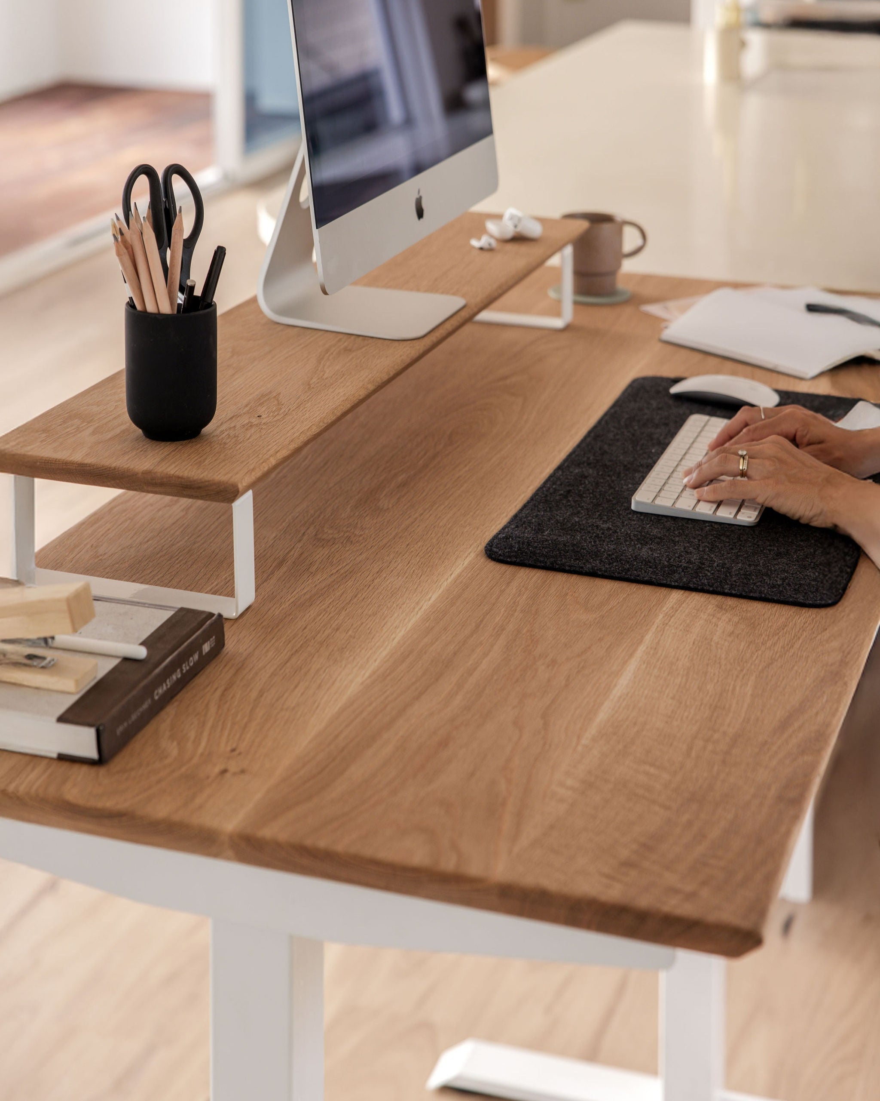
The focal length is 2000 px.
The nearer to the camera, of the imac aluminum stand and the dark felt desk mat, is the dark felt desk mat.
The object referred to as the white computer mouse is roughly 0.1 m long.
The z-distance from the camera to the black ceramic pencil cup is 1.7 m.
